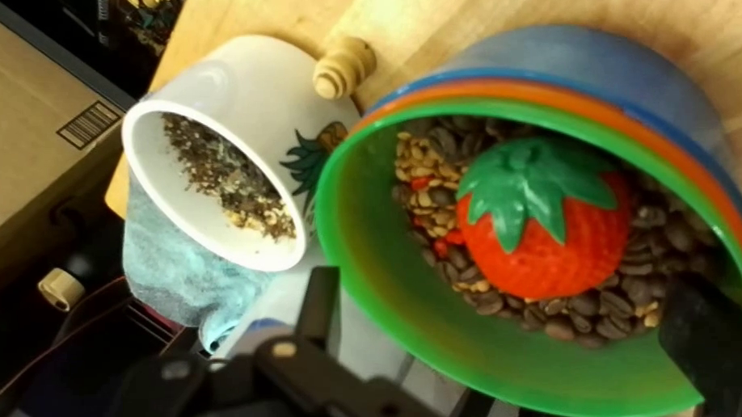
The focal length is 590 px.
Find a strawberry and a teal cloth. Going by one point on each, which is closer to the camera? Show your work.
Strawberry: at (543, 217), depth ≈ 14.4 cm
Teal cloth: at (198, 288), depth ≈ 37.4 cm
Depths: 14.4 < 37.4
Closer to the camera: strawberry
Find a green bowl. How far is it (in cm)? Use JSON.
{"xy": [618, 383], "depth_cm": 18.4}
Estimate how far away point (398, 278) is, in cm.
21.8
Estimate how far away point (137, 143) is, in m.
0.230
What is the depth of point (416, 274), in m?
0.222
